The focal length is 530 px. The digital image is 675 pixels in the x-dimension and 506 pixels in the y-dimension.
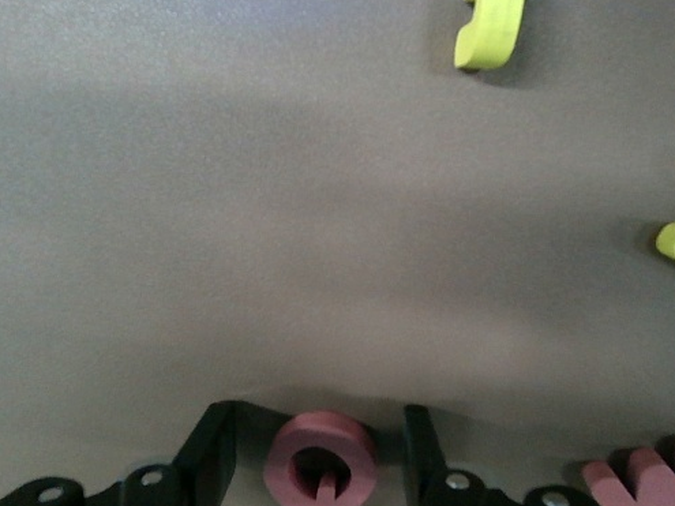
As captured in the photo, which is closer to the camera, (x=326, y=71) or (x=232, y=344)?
(x=326, y=71)

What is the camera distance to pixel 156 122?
135mm

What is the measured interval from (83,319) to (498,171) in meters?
0.121

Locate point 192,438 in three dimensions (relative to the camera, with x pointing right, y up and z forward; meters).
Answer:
(-0.037, -0.048, 0.137)

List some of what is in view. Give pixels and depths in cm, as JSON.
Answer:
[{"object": "red letter", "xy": [655, 486], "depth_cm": 14.5}, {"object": "small yellow letter", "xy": [492, 4], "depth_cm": 10.1}]

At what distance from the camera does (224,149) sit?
5.35 inches

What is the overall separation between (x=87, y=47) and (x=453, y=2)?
90 millimetres

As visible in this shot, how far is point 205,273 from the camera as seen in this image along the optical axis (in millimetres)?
145

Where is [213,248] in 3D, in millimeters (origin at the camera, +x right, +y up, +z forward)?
(-33, 1, 143)

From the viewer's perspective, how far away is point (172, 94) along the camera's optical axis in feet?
0.436

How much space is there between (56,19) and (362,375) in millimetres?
121

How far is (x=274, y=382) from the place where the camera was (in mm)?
153

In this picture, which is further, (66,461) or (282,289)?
(66,461)

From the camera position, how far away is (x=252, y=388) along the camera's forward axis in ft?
0.506

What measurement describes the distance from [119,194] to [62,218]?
1.8 centimetres

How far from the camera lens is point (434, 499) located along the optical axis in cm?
10.8

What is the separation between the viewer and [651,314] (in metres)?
0.140
